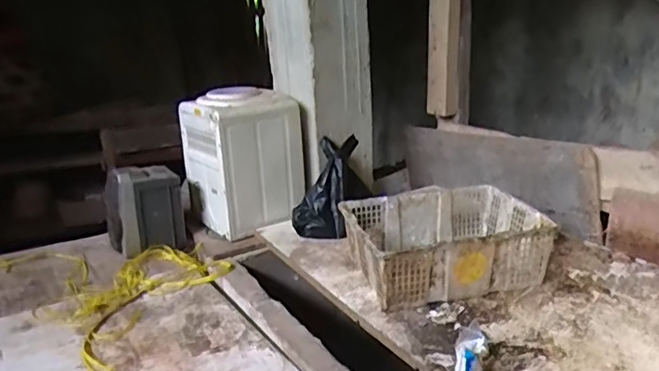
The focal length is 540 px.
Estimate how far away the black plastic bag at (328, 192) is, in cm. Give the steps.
Edges: (327, 136), (313, 238)
True size ≈ 32.1 cm
Apparent size = √((327 - 313)² + (238 - 136)²) = 103 px
Distance = focal length · true size / apparent size = 540 · 32.1 / 103 = 168.3 cm
